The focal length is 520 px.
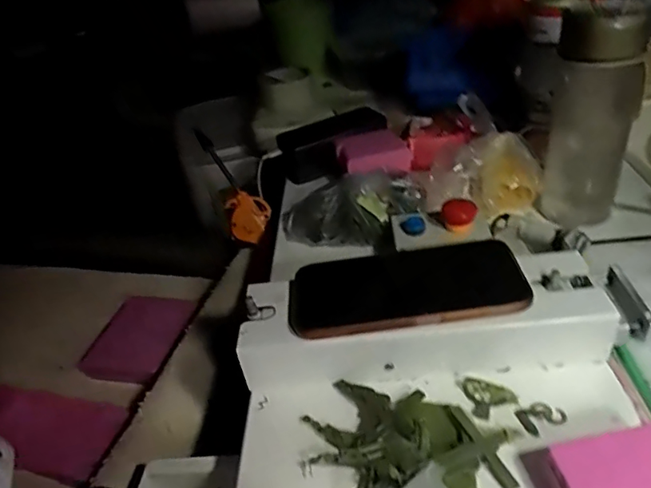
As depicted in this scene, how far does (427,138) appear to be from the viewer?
1.923 ft

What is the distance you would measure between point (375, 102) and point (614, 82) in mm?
376

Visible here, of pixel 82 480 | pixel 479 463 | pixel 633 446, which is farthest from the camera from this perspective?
pixel 82 480

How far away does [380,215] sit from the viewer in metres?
0.48

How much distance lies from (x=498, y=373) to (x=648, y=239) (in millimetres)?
218

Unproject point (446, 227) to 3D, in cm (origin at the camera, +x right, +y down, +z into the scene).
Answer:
(10.4, -1.5, 45.1)

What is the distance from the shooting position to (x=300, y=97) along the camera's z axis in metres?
0.84

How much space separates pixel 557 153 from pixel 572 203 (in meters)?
0.05

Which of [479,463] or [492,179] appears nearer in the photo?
[479,463]

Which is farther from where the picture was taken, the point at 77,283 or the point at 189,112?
the point at 189,112

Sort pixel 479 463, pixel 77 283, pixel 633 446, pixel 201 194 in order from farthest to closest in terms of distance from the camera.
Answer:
1. pixel 201 194
2. pixel 77 283
3. pixel 479 463
4. pixel 633 446

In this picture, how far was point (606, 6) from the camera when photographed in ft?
1.35

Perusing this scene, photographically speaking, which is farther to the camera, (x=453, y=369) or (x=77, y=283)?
(x=77, y=283)

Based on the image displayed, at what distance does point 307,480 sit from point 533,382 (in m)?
0.17

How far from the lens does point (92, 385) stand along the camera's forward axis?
0.60 metres

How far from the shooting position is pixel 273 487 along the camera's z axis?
12.60 inches

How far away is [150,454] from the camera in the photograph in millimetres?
432

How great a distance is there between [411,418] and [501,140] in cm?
30.9

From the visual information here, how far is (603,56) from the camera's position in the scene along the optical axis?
414 millimetres

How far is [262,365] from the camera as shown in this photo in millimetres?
366

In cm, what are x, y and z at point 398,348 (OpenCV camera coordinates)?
(5.1, 7.2, 35.8)

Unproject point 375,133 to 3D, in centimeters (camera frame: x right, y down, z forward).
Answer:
(5.9, -13.1, 61.6)

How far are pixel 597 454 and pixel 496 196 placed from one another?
11.06 inches
